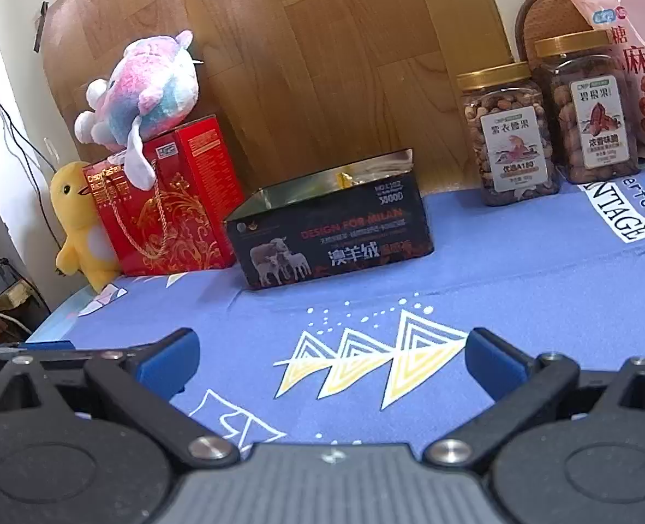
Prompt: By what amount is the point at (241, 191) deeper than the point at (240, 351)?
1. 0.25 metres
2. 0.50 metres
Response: 1

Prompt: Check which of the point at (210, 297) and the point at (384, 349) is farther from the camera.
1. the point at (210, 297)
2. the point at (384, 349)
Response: 1

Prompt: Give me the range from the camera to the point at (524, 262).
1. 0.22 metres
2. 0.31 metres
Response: 2

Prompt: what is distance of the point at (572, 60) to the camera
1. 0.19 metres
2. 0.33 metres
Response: 2

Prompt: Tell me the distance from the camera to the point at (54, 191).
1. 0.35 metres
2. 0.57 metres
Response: 2

